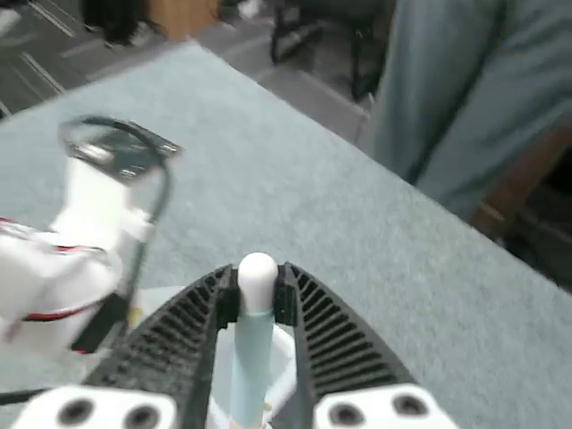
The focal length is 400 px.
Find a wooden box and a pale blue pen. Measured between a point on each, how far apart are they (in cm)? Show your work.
Wooden box: at (183, 14), depth ≈ 190.9 cm
Pale blue pen: at (250, 349), depth ≈ 13.5 cm
Offset in the image plane ≈ 106.1 cm
Depth offset = 190.9 − 13.5 = 177.4 cm
Straight-line distance = √(offset in the image plane² + depth offset²) = √(106.1² + 177.4²) = 206.7 cm
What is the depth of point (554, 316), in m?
0.433
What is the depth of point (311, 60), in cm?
185.6
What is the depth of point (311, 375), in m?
0.086
